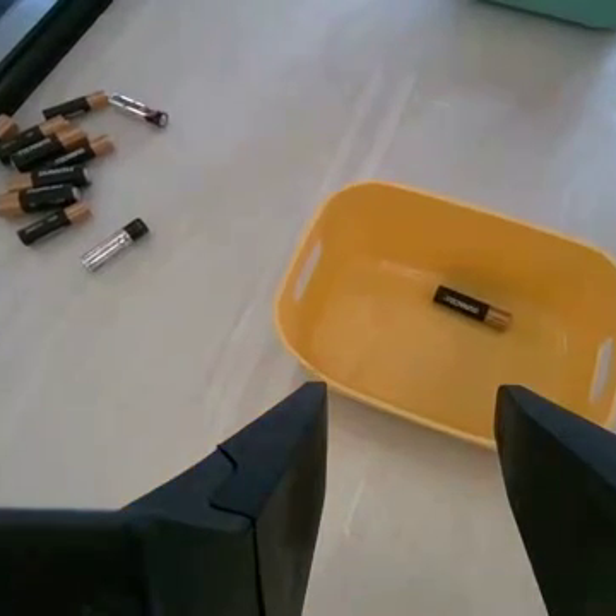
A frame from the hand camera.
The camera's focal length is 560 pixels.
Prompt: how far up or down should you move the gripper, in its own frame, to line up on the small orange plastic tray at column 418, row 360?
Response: down 0.070 m

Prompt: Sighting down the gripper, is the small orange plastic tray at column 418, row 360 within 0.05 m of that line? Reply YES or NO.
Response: NO

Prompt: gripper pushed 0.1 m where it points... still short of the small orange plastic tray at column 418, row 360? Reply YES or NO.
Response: YES

